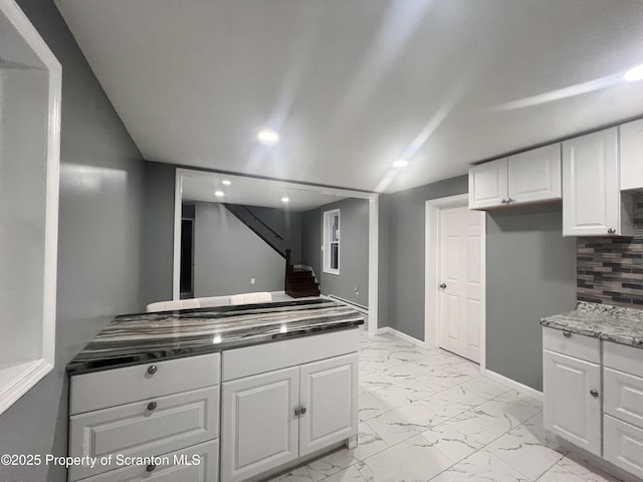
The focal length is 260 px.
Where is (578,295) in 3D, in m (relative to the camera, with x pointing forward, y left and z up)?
(2.26, -2.22, -0.47)

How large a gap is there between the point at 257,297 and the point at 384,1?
2316 mm

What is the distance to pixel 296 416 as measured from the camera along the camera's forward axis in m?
1.58

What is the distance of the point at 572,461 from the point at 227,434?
228cm

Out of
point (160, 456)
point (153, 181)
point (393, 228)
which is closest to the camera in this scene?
point (160, 456)

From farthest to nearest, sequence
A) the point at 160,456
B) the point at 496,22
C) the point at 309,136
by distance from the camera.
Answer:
the point at 309,136 → the point at 160,456 → the point at 496,22

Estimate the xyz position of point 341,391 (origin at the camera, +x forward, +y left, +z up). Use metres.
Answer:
(1.74, -0.13, -1.00)

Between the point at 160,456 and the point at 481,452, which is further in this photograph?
the point at 481,452

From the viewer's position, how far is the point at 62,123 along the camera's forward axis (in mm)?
1041

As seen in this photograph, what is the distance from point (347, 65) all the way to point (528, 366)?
3.13m

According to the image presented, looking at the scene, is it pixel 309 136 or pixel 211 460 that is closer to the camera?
pixel 211 460

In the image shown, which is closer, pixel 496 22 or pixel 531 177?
pixel 496 22

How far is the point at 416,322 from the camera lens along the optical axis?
3.89m

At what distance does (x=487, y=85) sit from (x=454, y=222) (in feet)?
7.68

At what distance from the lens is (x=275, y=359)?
153 centimetres

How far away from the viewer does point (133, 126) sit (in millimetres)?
2049

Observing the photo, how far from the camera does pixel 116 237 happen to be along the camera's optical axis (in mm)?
1792

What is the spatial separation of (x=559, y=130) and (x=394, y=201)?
242cm

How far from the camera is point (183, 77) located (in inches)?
56.9

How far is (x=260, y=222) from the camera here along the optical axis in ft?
24.8

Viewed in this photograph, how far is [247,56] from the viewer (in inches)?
50.2

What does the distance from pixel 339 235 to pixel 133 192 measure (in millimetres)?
4481

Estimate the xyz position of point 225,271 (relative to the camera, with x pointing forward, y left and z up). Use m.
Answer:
(6.62, 2.43, -0.78)
